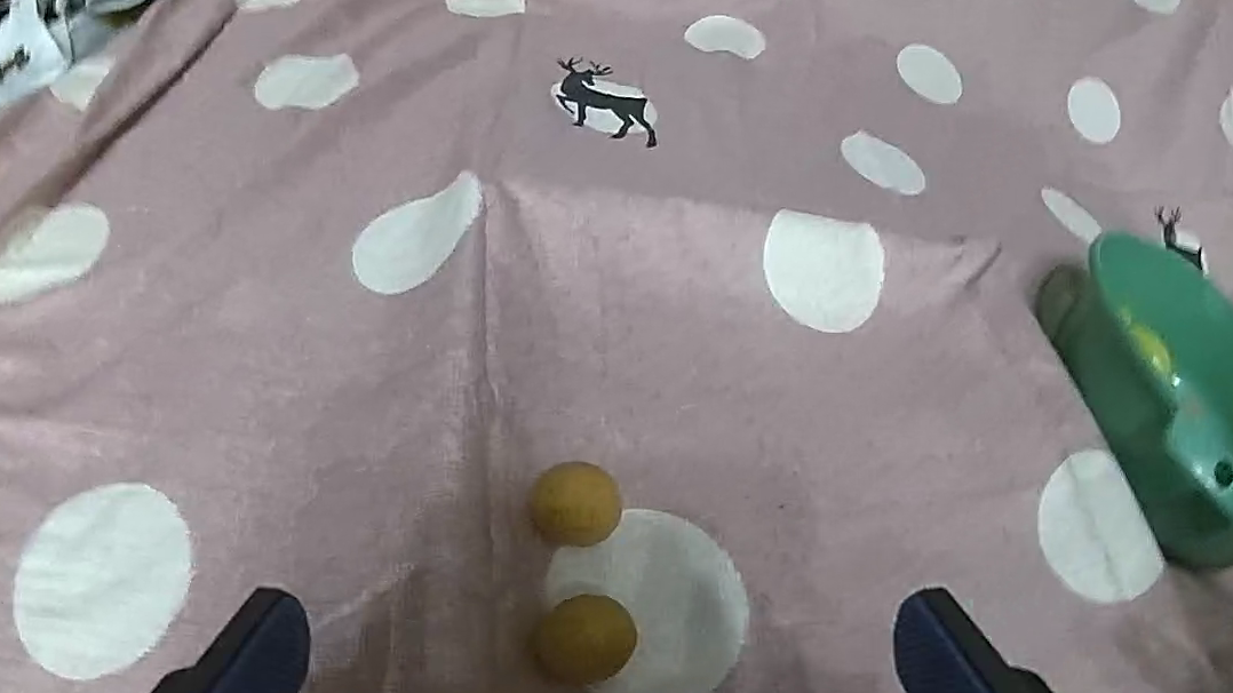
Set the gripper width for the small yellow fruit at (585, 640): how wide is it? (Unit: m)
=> ~0.029 m
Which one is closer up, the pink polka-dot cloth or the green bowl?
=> The green bowl
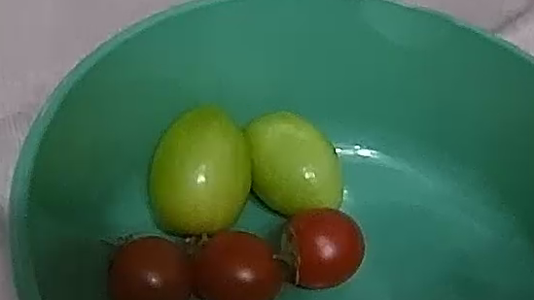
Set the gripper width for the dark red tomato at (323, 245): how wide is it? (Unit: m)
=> ~0.032 m
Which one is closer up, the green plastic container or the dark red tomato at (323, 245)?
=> The dark red tomato
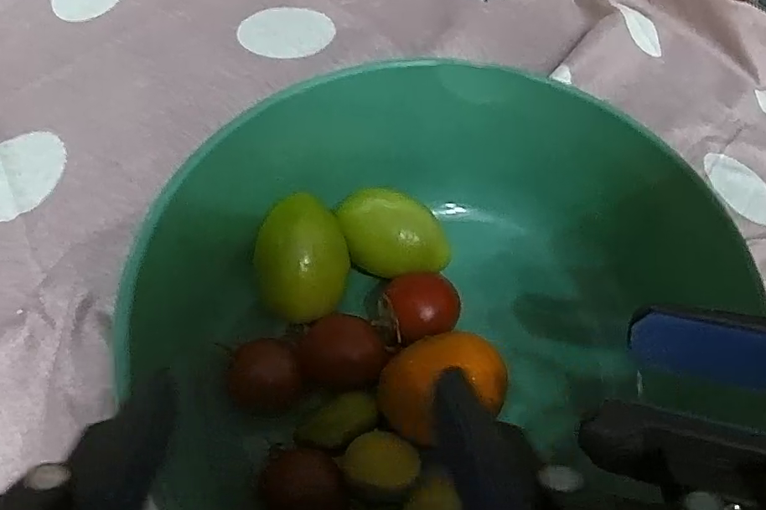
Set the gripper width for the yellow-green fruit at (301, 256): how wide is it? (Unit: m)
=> ~0.037 m
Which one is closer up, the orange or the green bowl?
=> The orange
